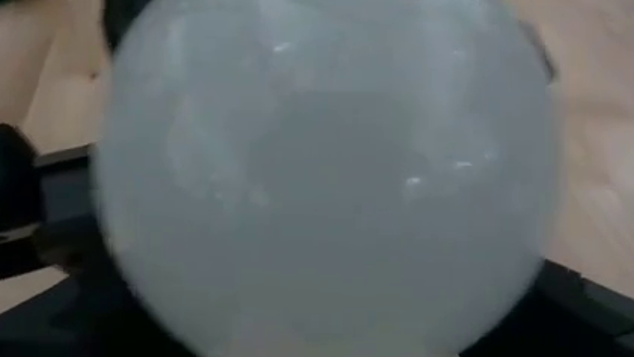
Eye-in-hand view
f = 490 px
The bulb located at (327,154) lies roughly 53 millimeters from the fingertips.
